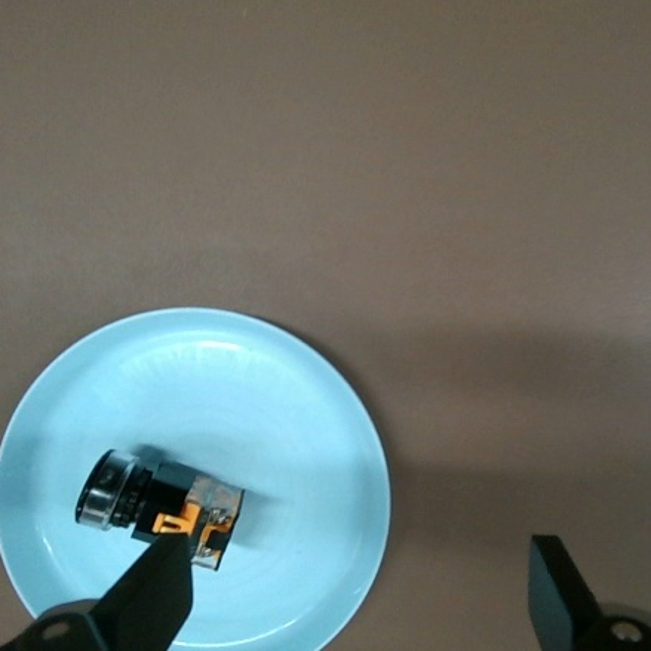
Input: Forward distance along the tool axis, fingertips to the pale blue plate @ column 260, row 417? Report lengths in centimeters. Return JSON.
Output: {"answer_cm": 11.8}
Input: Would you need to slide right to line up with the orange switch @ column 162, row 509? Return JSON.
Output: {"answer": false}
Input: side-to-side offset of the pale blue plate @ column 260, row 417 from fingertips
Report lengths in centimeters. Return JSON. Positive means right.
Output: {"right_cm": -5.6}
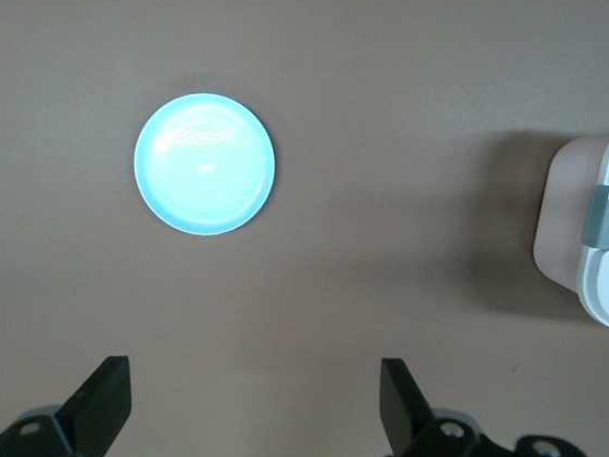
Input: Forward distance along the tool axis, fingertips to the grey clip @ column 601, row 218? Report lengths in centimeters. Return JSON.
Output: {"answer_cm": 26.7}
Input: Would you need to slide right to line up with the grey clip @ column 601, row 218? Return JSON.
Output: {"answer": true}
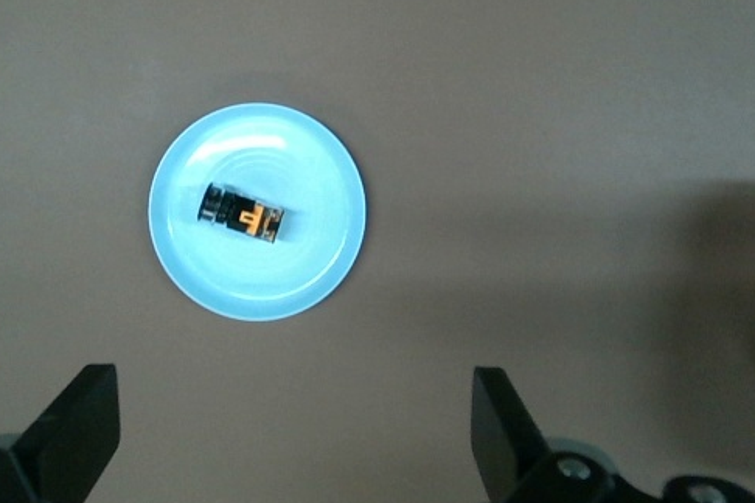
Input: Forward distance along the tool axis, fingertips to the orange switch @ column 244, row 213? Report lengths in centimeters. Return JSON.
Output: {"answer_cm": 32.8}
Input: Would you need to slide right to line up with the orange switch @ column 244, row 213? Return JSON.
Output: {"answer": false}
